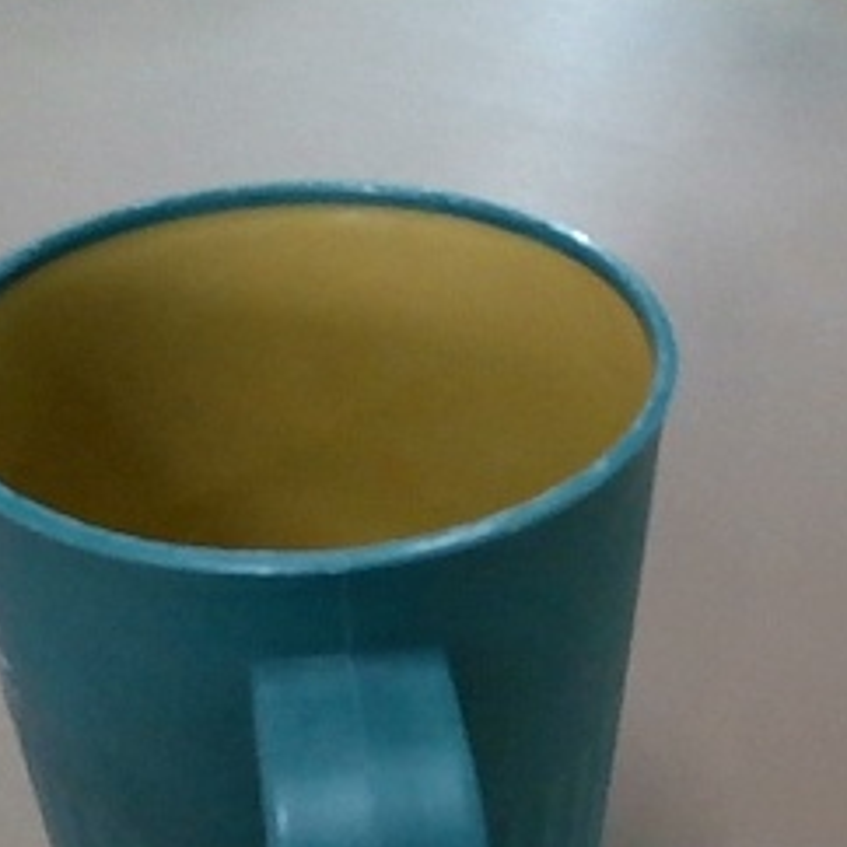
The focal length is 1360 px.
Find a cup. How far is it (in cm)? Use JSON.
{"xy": [292, 456], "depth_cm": 18.3}
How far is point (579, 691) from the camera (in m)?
0.14
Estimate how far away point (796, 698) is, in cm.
27.4
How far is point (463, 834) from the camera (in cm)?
10.6
